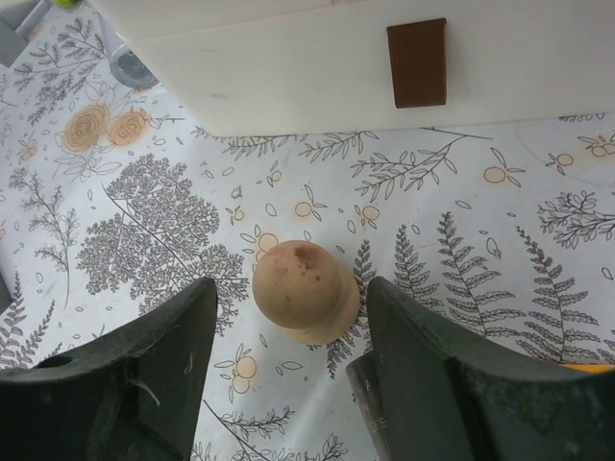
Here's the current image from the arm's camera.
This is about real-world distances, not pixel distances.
Input: How far are the point at (536, 52) and the point at (135, 164) from each other?
Output: About 21.9 cm.
Input: the point at (324, 390) or the point at (135, 164) nearer to camera
Output: The point at (324, 390) is closer to the camera.
Input: Need depth of the point at (525, 85) from the camera.
Output: Maybe 16.6 cm.
Input: Which has the lower depth value, the point at (536, 52) or the point at (295, 69)?
Output: The point at (536, 52) is nearer the lens.
